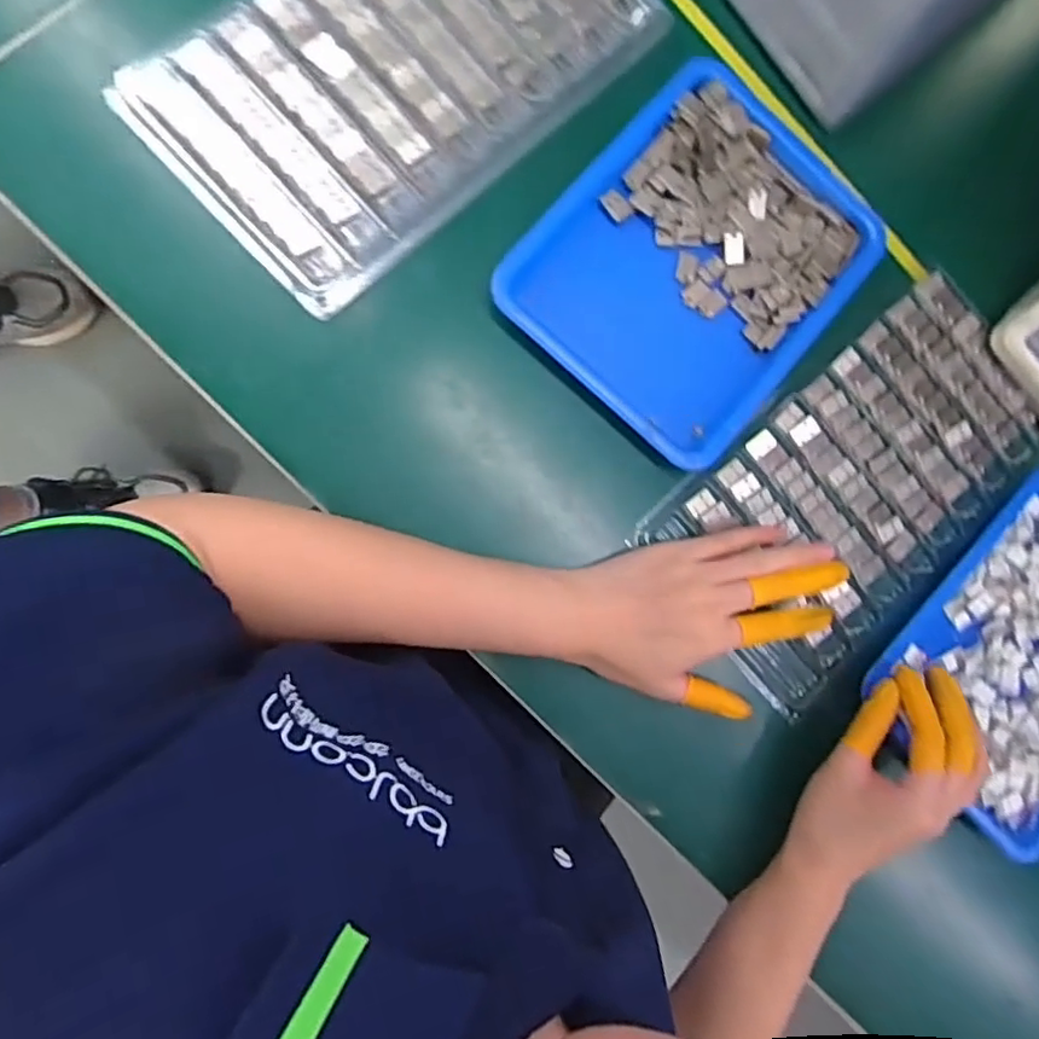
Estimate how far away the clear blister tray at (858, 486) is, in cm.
47.8
